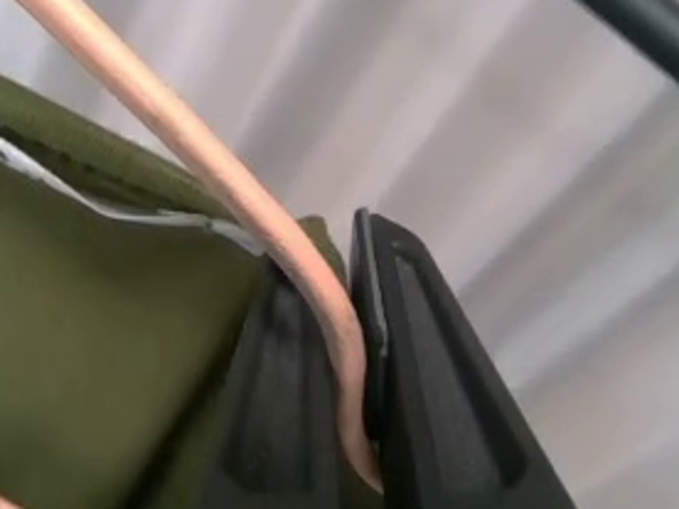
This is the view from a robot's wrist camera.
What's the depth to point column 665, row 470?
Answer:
Roughly 131 cm.
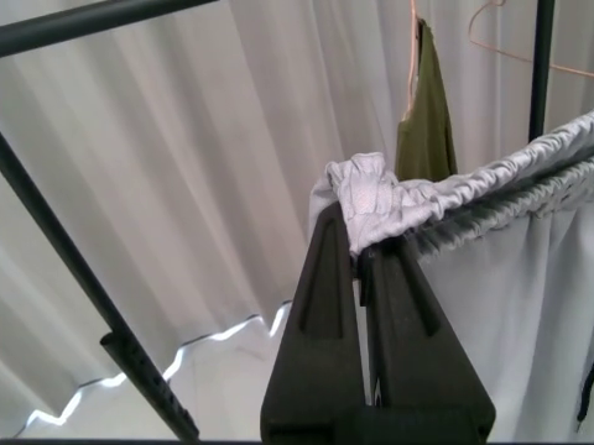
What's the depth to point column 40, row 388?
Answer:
Roughly 138 cm.
